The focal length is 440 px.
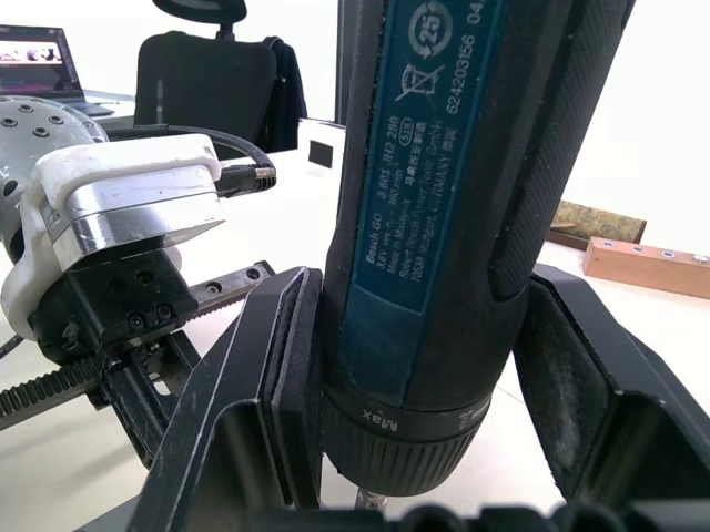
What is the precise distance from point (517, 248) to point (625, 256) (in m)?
0.442

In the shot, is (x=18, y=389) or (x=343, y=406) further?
(x=18, y=389)

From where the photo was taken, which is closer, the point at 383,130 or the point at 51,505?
the point at 383,130

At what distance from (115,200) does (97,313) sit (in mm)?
41

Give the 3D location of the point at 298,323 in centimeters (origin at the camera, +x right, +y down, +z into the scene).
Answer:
(-0.9, 1.0, 7.1)

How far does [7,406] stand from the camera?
0.133 m

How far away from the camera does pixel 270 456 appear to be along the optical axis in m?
0.061

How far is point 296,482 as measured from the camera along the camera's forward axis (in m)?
0.064

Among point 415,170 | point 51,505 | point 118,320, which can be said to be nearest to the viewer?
point 415,170

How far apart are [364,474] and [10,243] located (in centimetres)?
14.7

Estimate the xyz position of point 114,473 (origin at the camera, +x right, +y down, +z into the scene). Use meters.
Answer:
(-0.121, 0.105, 0.215)

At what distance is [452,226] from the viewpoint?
0.198 feet

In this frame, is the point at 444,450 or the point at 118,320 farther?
the point at 118,320

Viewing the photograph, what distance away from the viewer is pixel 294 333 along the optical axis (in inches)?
2.70

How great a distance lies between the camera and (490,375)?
0.078 m

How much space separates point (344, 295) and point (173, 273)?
9.4cm

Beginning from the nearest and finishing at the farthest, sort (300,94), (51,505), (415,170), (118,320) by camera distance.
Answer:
(415,170), (118,320), (51,505), (300,94)

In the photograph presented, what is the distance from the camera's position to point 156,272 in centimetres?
14.2

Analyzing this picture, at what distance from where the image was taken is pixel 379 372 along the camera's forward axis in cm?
7.5

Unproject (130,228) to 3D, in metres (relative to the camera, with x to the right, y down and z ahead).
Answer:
(-0.056, -0.009, 0.107)

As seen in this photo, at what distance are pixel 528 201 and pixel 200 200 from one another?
89 millimetres

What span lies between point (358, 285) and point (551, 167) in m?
0.033

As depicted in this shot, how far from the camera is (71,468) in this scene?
8.48 inches
